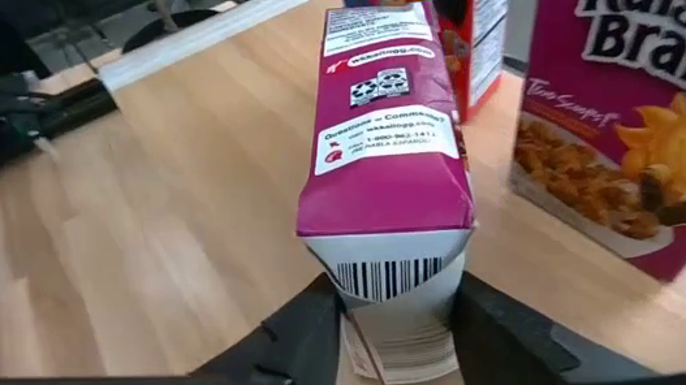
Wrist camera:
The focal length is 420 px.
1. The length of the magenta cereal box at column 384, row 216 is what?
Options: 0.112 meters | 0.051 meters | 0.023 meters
0.112 meters
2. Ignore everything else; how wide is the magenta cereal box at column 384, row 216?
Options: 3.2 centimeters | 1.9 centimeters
3.2 centimeters
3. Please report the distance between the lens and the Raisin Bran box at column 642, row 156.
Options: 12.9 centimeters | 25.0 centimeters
12.9 centimeters
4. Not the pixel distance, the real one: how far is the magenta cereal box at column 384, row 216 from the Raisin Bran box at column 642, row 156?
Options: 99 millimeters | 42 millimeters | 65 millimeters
99 millimeters
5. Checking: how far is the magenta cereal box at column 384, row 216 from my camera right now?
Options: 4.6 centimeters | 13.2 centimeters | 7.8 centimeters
7.8 centimeters
